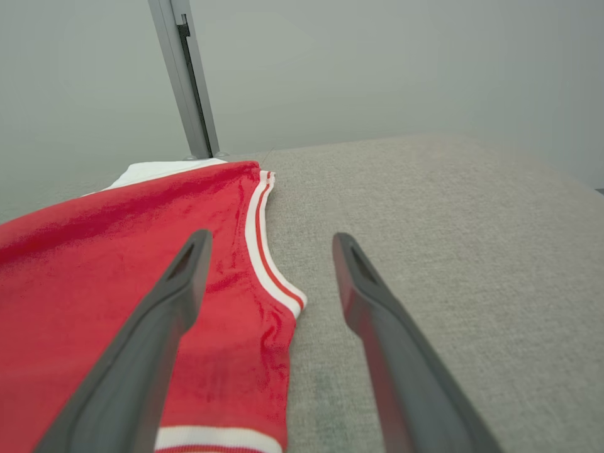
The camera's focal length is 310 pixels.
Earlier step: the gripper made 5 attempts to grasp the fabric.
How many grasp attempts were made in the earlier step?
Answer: 5 attempts
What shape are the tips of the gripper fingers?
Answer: Rounded
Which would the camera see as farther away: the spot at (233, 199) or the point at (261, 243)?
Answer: The spot at (233, 199).
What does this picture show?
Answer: Two dark gripper fingers reach over a grey surface where a red garment with white trim lies on the left.
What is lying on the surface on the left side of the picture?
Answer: It is a red piece of fabric with white striped trim.
